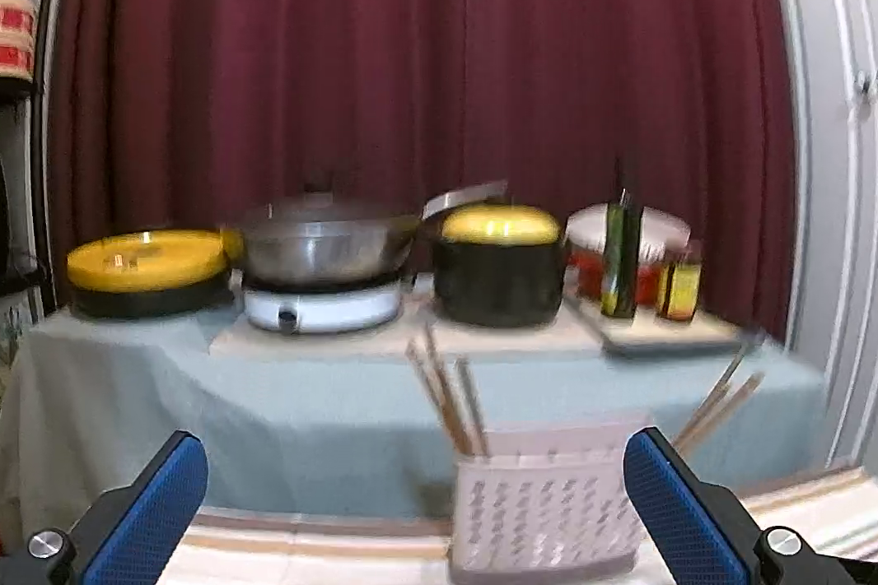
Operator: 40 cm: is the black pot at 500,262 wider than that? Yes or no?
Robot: No
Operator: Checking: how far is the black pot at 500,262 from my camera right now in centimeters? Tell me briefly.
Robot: Approximately 75.1 cm.
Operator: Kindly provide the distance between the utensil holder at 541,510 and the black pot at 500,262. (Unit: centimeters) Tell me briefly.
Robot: Roughly 42.7 cm.
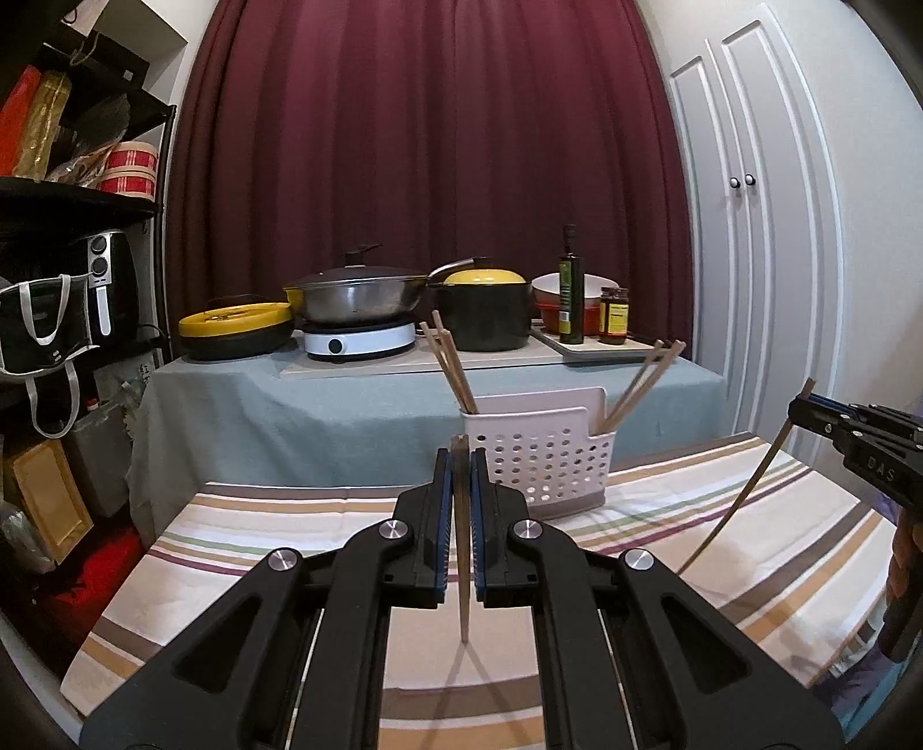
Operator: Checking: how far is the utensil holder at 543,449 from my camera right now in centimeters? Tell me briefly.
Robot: Approximately 38.4 cm.
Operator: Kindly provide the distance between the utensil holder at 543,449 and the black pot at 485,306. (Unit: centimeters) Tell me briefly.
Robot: Roughly 42.5 cm.
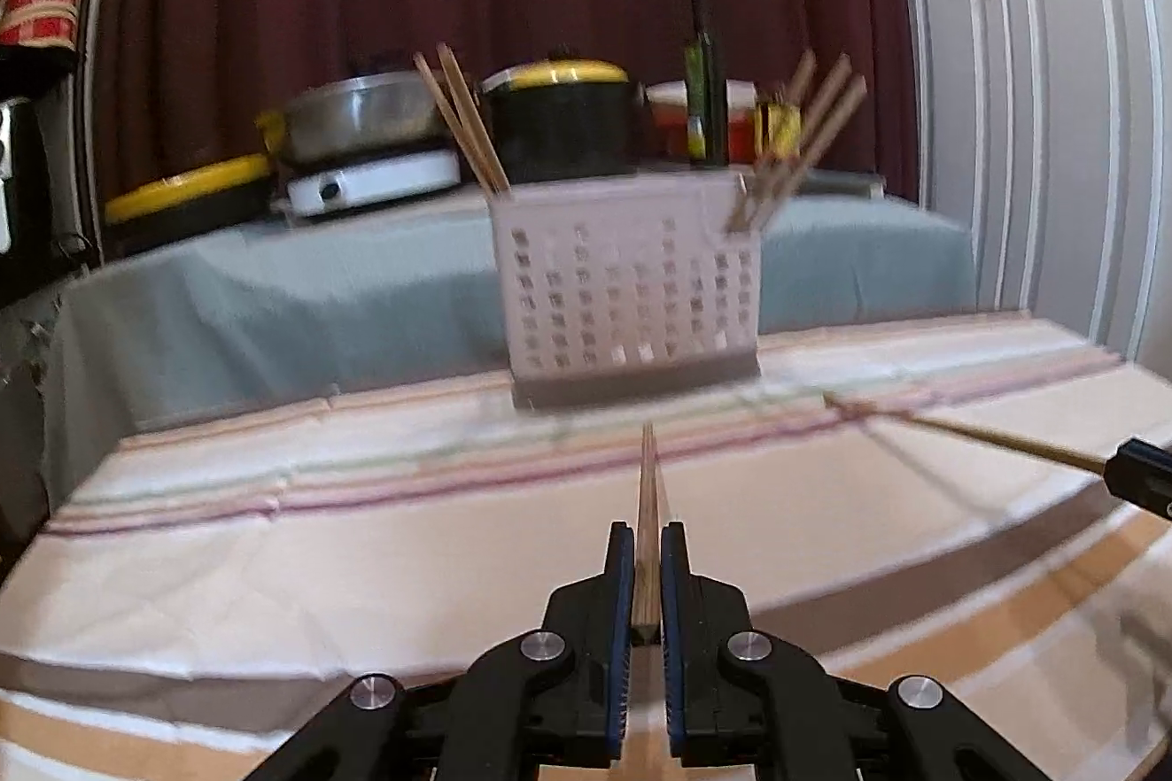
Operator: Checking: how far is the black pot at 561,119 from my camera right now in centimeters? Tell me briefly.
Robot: Approximately 64.4 cm.
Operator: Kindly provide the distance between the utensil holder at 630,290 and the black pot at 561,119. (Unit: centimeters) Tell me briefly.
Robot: Roughly 42.9 cm.
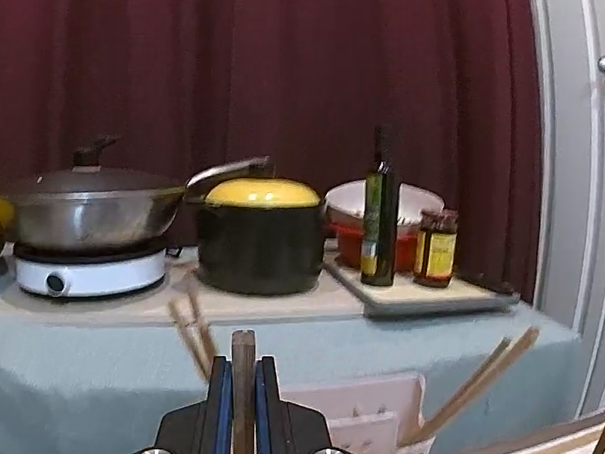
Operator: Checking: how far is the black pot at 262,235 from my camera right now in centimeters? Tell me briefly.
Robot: Approximately 71.1 cm.
